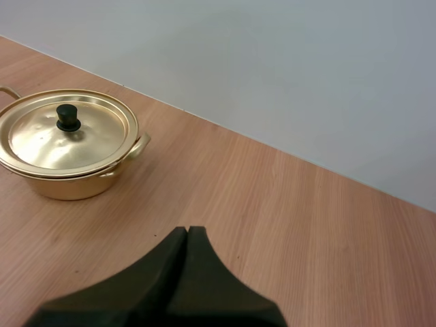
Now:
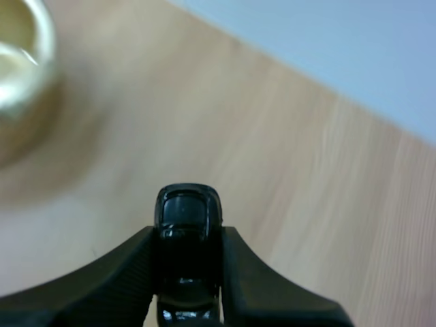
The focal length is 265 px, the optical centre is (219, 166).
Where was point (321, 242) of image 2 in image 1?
[281, 223]
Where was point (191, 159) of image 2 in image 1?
[201, 185]
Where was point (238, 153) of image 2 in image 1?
[227, 181]
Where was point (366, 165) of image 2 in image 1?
[299, 184]
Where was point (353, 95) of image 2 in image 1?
[285, 148]
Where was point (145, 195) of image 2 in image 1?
[179, 205]
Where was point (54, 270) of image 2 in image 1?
[136, 243]
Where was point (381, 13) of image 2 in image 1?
[291, 107]
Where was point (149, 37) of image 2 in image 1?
[166, 125]
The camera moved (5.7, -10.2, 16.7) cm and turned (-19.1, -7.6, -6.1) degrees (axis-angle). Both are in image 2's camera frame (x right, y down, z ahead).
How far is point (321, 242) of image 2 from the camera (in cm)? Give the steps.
In image 1: (281, 223)
Lens distortion: small
Without the rotation = (281, 223) rotated by (19.1, 7.6, 6.1) degrees = (316, 142)
Shift in y = 142 - 242 = -100 px
Pixels from centre = 142 - 166 = -24 px
Depth = (focal length · move down - pixels from centre · move ahead) / shift = (265 · (-10.2) - (-24) · 16.7) / (-100) = (-2703 - (-400.8)) / (-100) = -2302.2 / (-100) = 23.0 cm
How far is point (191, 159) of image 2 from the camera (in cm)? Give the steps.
In image 1: (201, 185)
Lens distortion: small
Without the rotation = (201, 185) rotated by (19.1, 7.6, 6.1) degrees = (239, 95)
Shift in y = 95 - 159 = -64 px
Pixels from centre = 95 - 166 = -71 px
Depth = (focal length · move down - pixels from centre · move ahead) / shift = (265 · (-10.2) - (-71) · 16.7) / (-64) = (-2703 - (-1185.7)) / (-64) = -1517.3 / (-64) = 23.7 cm
